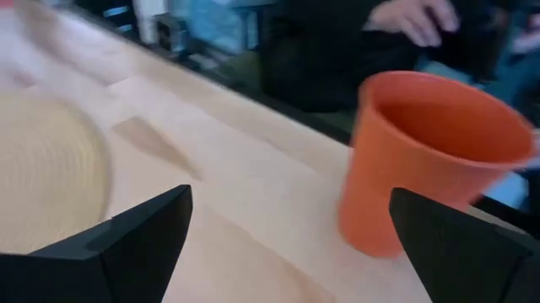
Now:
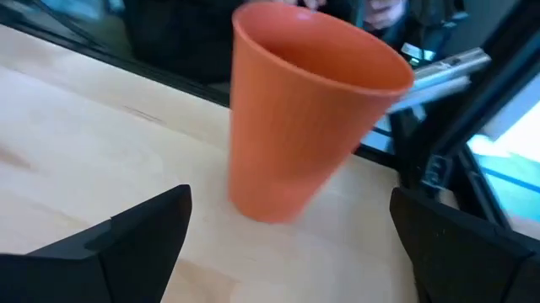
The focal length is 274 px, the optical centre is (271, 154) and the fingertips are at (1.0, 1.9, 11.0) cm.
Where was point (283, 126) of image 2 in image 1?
[393, 179]
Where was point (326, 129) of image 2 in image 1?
[432, 187]
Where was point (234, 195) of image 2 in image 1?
[342, 228]
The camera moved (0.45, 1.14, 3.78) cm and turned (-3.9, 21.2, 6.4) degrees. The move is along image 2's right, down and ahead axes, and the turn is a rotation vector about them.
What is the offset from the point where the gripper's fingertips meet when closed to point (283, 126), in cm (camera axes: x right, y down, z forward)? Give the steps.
Same point in image 1: (393, 179)
Lens distortion: small
With the camera's turn undone = (393, 179) rotated by (3.9, -21.2, -6.4) degrees = (285, 152)
Shift in y = 152 - 126 = 26 px
Pixels from centre = 152 - 154 = -2 px
Depth = (focal length * move down - pixels from centre * move ahead) / shift = (274 * 1.14 - (-2) * 3.78) / 26 = (312.36 - (-7.56)) / 26 = 319.92 / 26 = 12.3 cm
Right of the camera = (x - centre x) * depth / focal length = (283 - 271) * 12.3 / 274 = 0.5 cm
Down from the camera = (y - centre y) * depth / focal length = (126 - 154) * 12.3 / 274 = -1.3 cm
From the fingertips = (right, down, depth) - fingertips = (0.5, -1.3, 12.3) - (1.0, 1.9, 11.0) = (-0.5, -3.2, 1.3) cm
Between the fingers? no
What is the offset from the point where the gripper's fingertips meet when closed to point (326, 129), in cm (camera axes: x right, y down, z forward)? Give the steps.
Same point in image 1: (432, 187)
Lens distortion: small
With the camera's turn undone = (432, 187) rotated by (3.9, -21.2, -6.4) degrees = (317, 155)
Shift in y = 155 - 129 = 26 px
Pixels from centre = 155 - 154 = 1 px
Depth = (focal length * move down - pixels from centre * move ahead) / shift = (274 * 1.14 - 1 * 3.78) / 26 = (312.36 - 3.78) / 26 = 308.58 / 26 = 11.9 cm
Right of the camera = (x - centre x) * depth / focal length = (326 - 271) * 11.9 / 274 = 2.4 cm
Down from the camera = (y - centre y) * depth / focal length = (129 - 154) * 11.9 / 274 = -1.1 cm
From the fingertips = (right, down, depth) - fingertips = (2.4, -1.1, 11.9) - (1.0, 1.9, 11.0) = (1.4, -3.0, 0.9) cm
Between the fingers? no
